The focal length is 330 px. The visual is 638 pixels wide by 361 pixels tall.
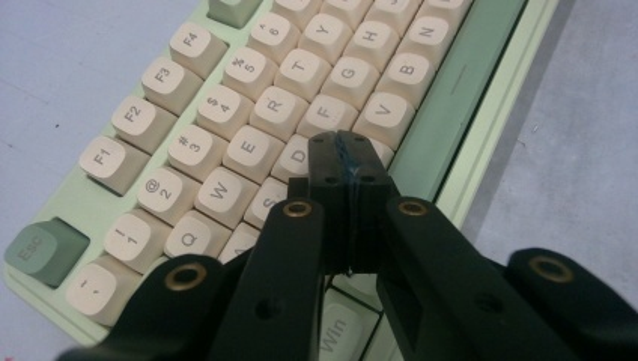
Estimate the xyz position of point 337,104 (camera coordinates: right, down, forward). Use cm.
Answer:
(0.7, -2.8, 11.8)

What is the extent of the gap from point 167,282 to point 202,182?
6.4cm

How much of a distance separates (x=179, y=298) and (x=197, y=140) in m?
0.074

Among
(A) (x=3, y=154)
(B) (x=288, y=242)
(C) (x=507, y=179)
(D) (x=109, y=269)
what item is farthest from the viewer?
(A) (x=3, y=154)

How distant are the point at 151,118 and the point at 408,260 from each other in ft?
0.351

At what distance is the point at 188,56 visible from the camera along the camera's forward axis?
0.129 m

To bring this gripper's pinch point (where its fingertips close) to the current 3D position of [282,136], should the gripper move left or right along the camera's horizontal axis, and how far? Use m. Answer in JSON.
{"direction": "left", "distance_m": 0.018}

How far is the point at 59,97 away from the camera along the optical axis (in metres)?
0.189

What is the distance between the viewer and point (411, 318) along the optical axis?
0.234 feet

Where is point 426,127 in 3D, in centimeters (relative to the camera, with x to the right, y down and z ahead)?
(3.7, -1.9, 11.2)

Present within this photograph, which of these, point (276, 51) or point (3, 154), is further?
point (3, 154)

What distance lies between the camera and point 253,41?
0.130 m

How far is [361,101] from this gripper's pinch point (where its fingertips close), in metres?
0.030

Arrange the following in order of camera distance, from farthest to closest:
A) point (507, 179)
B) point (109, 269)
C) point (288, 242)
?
point (507, 179), point (109, 269), point (288, 242)

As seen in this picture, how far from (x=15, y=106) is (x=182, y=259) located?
0.678 ft

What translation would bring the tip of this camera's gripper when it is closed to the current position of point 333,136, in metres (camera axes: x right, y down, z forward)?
(0.000, -0.011, 0.006)

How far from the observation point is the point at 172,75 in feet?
0.417

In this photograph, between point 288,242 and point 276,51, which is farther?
point 276,51

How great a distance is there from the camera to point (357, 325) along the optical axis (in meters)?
0.094

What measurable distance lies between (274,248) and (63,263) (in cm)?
9.5

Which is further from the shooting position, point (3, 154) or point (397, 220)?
point (3, 154)

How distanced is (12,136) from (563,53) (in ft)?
0.938

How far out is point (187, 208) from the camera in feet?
0.380

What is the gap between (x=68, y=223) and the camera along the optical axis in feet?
0.400

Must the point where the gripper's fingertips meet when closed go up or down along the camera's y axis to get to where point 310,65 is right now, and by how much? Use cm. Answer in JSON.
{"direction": "up", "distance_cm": 4.0}

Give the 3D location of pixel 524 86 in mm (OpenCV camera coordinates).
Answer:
(89, -41, 141)

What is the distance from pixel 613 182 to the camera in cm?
12.1
